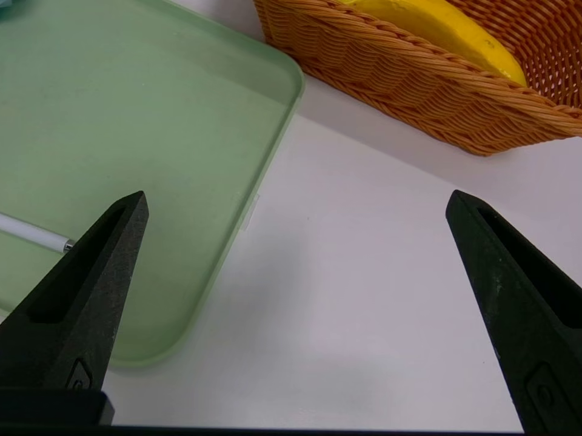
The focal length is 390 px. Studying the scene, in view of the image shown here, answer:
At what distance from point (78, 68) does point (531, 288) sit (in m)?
0.31

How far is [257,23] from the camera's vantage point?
355mm

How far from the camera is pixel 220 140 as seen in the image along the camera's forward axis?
0.945ft

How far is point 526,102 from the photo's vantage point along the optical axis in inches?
10.22

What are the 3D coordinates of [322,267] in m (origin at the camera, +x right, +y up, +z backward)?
(0.020, -0.034, -0.267)

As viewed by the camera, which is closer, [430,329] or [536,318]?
[536,318]

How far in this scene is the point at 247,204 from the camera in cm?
26.7

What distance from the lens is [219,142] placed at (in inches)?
11.31

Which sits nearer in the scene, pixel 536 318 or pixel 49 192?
pixel 536 318

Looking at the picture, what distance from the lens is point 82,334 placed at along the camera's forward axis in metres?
0.07

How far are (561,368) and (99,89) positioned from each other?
1.001 feet

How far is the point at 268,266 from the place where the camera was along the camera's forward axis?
0.846 feet

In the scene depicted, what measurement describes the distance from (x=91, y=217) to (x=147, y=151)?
0.198 ft

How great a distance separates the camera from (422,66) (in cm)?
26.1

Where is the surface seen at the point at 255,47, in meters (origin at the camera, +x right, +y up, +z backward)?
(-0.030, 0.143, -0.327)

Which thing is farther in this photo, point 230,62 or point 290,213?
point 230,62

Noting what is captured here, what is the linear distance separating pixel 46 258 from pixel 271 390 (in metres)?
0.15

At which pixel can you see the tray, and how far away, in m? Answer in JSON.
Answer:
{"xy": [113, 152], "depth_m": 0.262}
